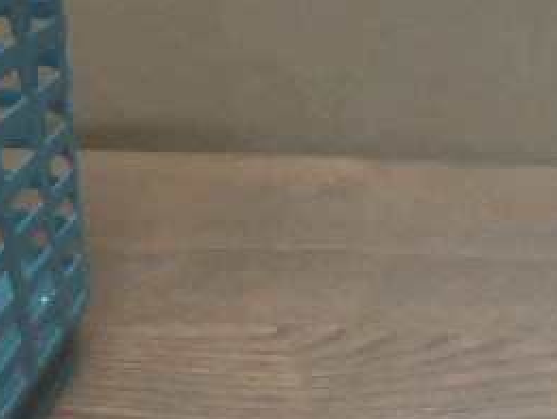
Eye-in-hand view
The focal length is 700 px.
<question>From where this photo was taken, how far away is the spot at (383, 373)?</question>
<answer>roughly 36.5 cm</answer>
<question>Identify the one closer to the camera: the spot at (112, 227) or the spot at (22, 99).</question>
<answer>the spot at (22, 99)</answer>
<question>Depth reading at the spot at (259, 390)?</question>
<answer>roughly 36.0 cm</answer>
<question>Estimate the distance from the camera to the spot at (261, 216).</question>
<answer>roughly 53.5 cm</answer>
